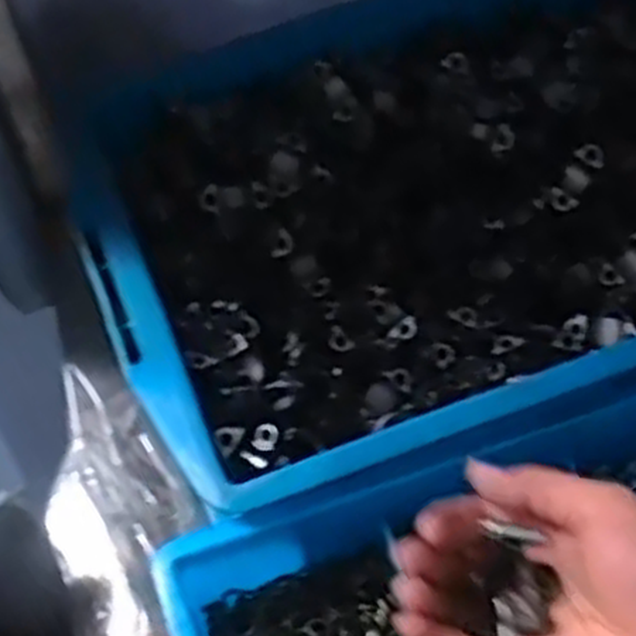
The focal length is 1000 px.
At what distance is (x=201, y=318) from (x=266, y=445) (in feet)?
0.29

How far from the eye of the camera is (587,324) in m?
0.57

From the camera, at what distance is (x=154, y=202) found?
572 mm

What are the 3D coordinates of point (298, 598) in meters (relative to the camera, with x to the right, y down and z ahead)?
(-0.011, 0.151, 0.523)

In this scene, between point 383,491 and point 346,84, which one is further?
point 346,84

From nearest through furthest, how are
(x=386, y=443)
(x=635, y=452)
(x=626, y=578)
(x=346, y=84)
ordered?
(x=626, y=578), (x=386, y=443), (x=635, y=452), (x=346, y=84)

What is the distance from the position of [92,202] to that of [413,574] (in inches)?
11.65

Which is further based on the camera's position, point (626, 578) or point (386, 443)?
point (386, 443)

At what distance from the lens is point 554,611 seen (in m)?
0.39

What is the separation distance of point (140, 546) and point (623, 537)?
1.008 feet

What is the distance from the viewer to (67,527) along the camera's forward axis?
0.59m

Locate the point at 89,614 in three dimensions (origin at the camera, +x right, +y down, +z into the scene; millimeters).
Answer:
(-130, 168, 554)

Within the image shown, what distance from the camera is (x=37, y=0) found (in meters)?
0.65

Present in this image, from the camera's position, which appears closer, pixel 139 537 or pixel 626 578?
pixel 626 578

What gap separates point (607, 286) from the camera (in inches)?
23.72

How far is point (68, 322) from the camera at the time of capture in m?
0.67

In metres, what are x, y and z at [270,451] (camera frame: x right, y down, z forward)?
(-0.024, 0.069, 0.506)

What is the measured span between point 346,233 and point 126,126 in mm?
137

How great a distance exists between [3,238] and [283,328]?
20.4 cm

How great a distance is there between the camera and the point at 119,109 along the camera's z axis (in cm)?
59.2

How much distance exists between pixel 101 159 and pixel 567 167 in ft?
0.92

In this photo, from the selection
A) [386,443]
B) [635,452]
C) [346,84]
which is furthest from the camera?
[346,84]

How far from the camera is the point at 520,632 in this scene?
0.38 meters
